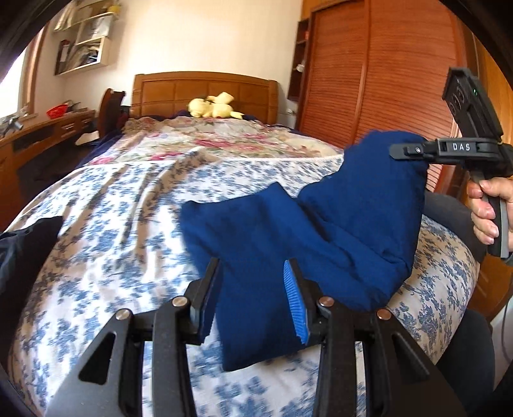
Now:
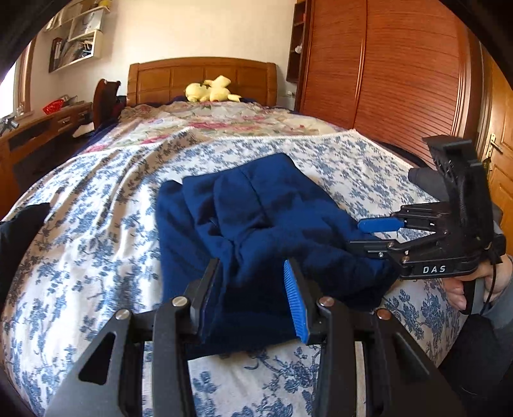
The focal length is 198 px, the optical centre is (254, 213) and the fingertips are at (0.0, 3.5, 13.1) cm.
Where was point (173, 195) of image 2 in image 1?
[197, 219]
